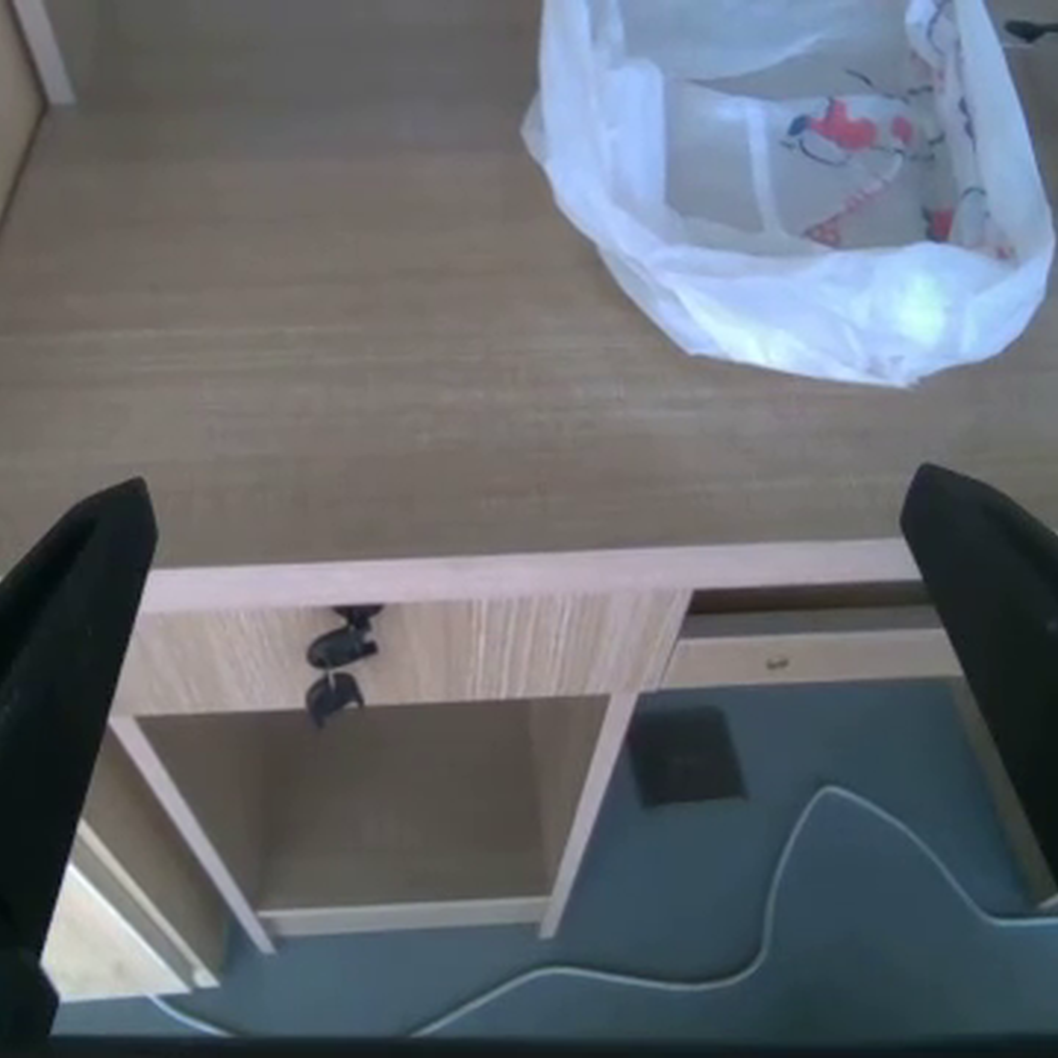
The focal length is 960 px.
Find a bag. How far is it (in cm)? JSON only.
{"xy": [792, 177], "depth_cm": 49.2}
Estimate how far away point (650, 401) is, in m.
0.411
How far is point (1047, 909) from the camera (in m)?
0.990
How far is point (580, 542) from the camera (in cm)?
36.7
